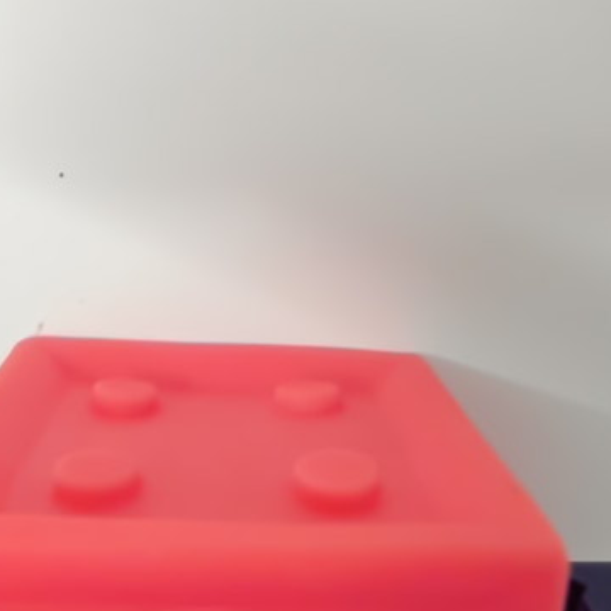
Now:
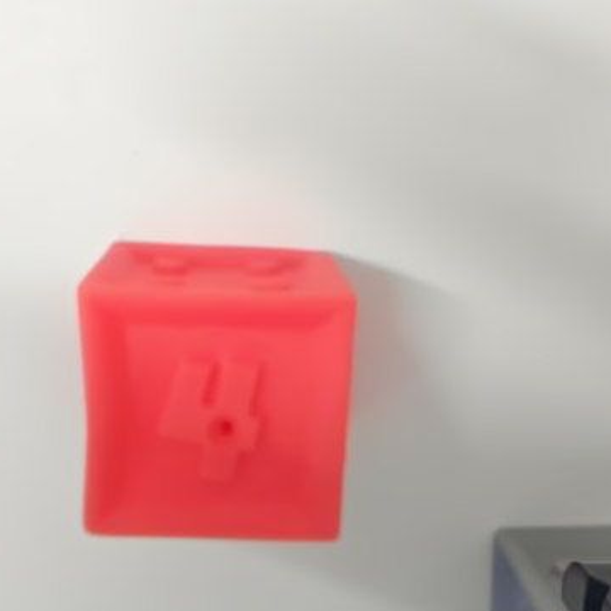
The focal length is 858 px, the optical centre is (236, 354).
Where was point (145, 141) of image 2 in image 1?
[73, 154]
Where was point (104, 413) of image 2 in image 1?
out of view
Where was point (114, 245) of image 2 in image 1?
[25, 346]
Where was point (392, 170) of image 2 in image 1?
[551, 205]
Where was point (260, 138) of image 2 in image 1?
[296, 146]
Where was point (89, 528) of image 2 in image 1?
out of view
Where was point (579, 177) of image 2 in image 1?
out of view
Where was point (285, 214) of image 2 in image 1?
[344, 289]
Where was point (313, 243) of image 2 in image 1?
[394, 341]
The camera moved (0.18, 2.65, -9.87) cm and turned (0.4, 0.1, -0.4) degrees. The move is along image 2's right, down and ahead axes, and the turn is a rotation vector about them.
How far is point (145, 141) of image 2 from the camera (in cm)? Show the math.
In image 1: (73, 154)
Lens distortion: small
With the camera's turn undone = (73, 154) rotated by (-0.4, -0.1, 0.4) degrees = (73, 159)
Disparity in x = 73 - 145 = -72 px
Pixels from centre = 73 - 236 = -163 px
Depth = (focal length * move right - pixels from centre * move ahead) / disparity = (858 * 0.18 - (-163) * (-9.87)) / (-72) = (154.44 - 1608.81) / (-72) = -1454.37 / (-72) = 20.2 cm
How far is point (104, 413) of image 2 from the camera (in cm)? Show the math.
In image 1: out of view, so can't triangulate
Depth by eye: about 17.2 cm
